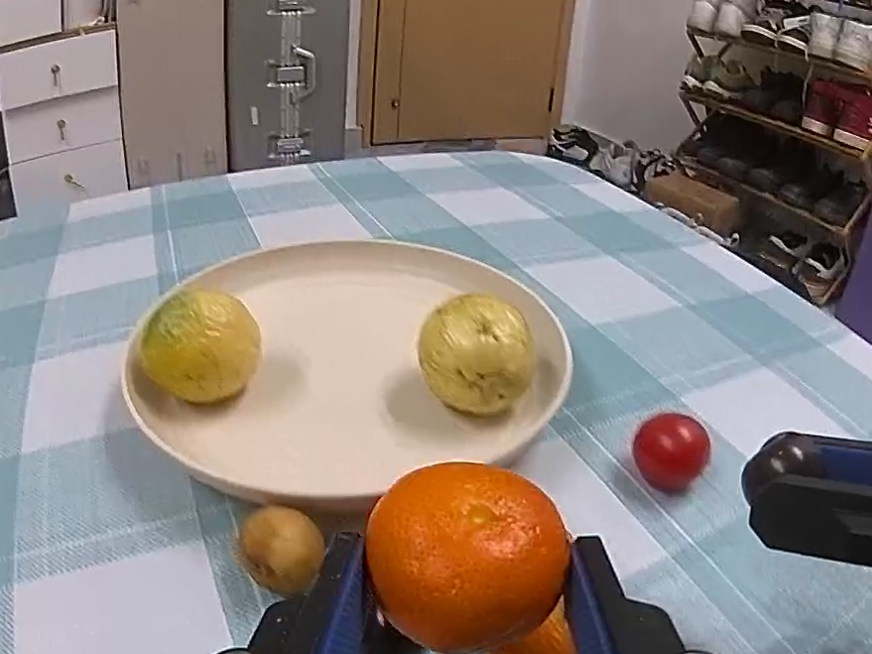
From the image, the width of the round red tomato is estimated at 35 mm.
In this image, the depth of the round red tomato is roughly 258 mm.
